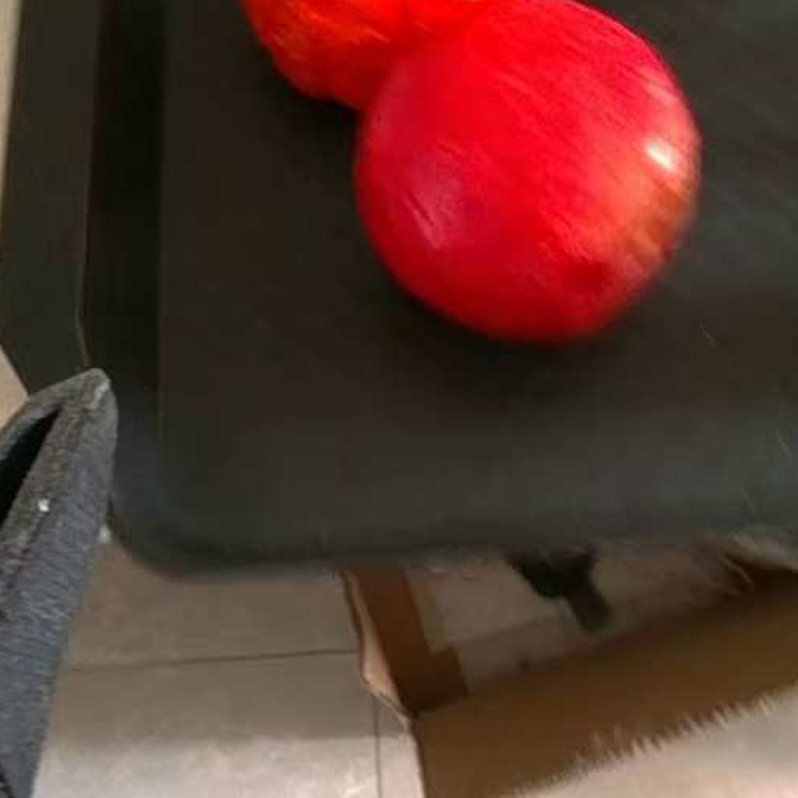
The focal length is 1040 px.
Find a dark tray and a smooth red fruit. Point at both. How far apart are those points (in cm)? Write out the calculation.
Dark tray: at (346, 432), depth ≈ 29.4 cm
Smooth red fruit: at (530, 149), depth ≈ 24.6 cm
Difference across the image ≈ 8.2 cm
Depth difference = 29.4 - 24.6 = 4.8 cm
Distance = √(difference across the image² + depth difference²) = √(8.2² + 4.8²) = 9.5 cm
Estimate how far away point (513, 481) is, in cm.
28.2
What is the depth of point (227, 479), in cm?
29.1
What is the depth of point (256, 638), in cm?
110.9
